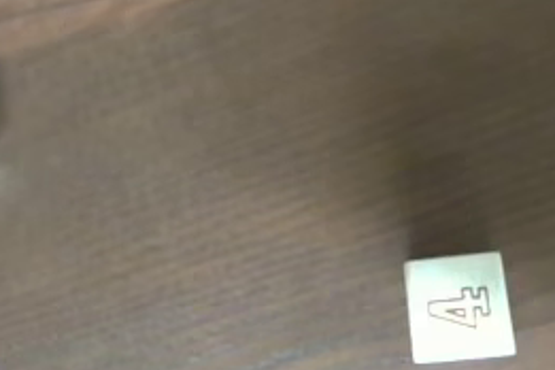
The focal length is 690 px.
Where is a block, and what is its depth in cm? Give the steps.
Location: (453, 283)
Edges: (454, 258), (464, 357)
Apparent size = √((464 − 454)² + (357 − 258)²) = 100 px
Actual size ≈ 2.9 cm
Distance = focal length × actual size ÷ apparent size = 690 × 2.9 ÷ 100 = 20.0 cm
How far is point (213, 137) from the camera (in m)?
0.266
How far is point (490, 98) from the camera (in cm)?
25.3
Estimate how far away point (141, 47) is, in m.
0.283
